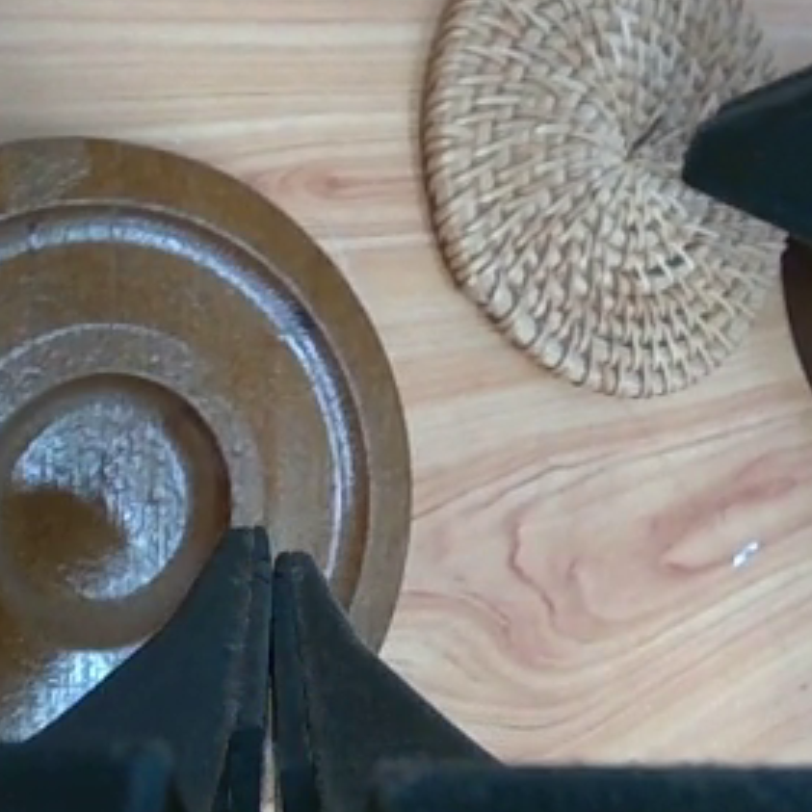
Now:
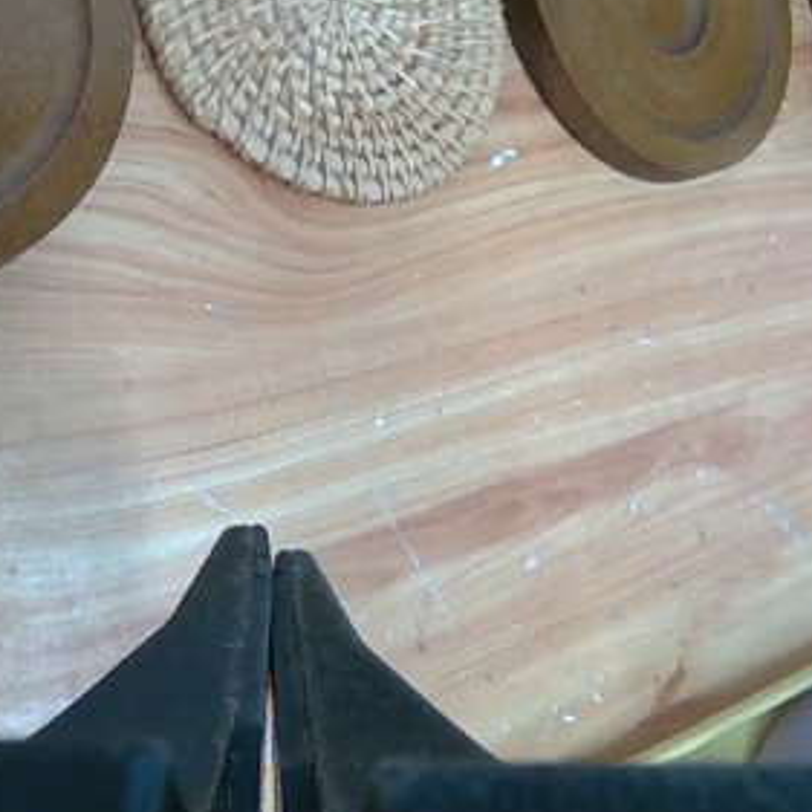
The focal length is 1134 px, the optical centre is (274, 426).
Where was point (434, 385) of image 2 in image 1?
out of view
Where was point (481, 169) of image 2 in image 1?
[724, 568]
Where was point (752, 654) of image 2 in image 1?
out of view
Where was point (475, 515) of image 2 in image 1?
out of view
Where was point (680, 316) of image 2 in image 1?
out of view
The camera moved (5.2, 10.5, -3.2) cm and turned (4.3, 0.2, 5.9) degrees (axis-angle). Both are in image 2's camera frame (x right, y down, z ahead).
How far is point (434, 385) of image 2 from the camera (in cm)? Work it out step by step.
Same point in image 1: out of view, so can't triangulate
Depth: about 26.9 cm
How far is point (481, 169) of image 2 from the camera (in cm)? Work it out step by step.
Same point in image 1: (724, 568)
Lens distortion: small
Corrected for the turn = (724, 568) rotated by (-4.3, -0.2, -5.9) degrees = (741, 607)
Shift in y = 607 - 169 = 438 px
Pixels from centre = 607 - 426 = 181 px
Depth = (focal length * move down - pixels from centre * move ahead) / shift = (1134 * 10.5 - 181 * (-3.2)) / 438 = (11907 - (-579.2)) / 438 = 12486.2 / 438 = 28.5 cm
